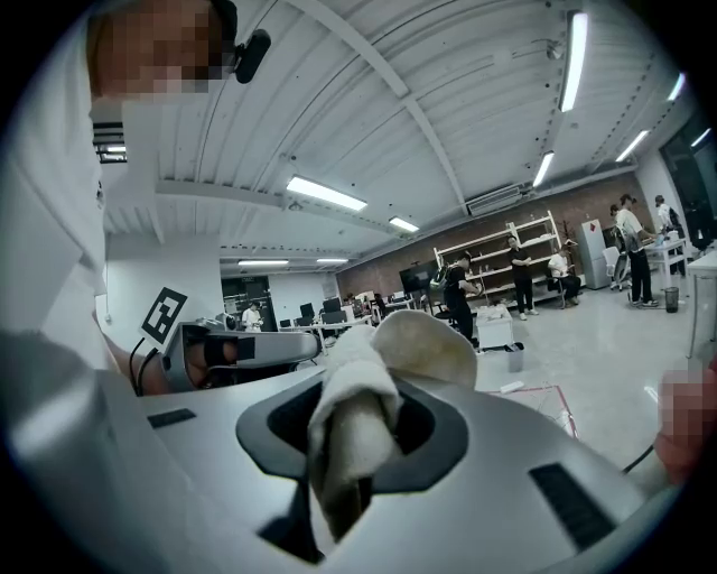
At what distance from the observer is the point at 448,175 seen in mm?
2186

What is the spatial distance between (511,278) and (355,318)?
385.9cm

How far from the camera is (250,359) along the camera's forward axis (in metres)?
0.142

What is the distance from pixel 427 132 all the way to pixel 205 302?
3.860 meters

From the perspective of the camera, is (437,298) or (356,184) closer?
(356,184)

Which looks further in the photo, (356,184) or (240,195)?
(356,184)

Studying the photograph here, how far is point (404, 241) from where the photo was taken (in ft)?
16.434

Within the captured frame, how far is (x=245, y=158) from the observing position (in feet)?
4.574

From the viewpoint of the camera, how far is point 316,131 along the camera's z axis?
135.4 cm

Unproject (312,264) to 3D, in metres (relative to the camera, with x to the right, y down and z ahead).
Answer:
(-1.374, -0.607, 4.947)

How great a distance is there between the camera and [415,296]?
16.804ft

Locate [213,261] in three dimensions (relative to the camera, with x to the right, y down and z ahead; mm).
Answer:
(-2509, -390, 2397)

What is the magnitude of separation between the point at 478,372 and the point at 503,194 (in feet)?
12.502

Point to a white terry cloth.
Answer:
(416,345)

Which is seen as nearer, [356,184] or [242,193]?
[242,193]

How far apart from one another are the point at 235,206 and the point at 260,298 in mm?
3560

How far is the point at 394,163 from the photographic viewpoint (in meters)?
2.054

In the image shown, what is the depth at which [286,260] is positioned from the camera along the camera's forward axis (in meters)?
3.974
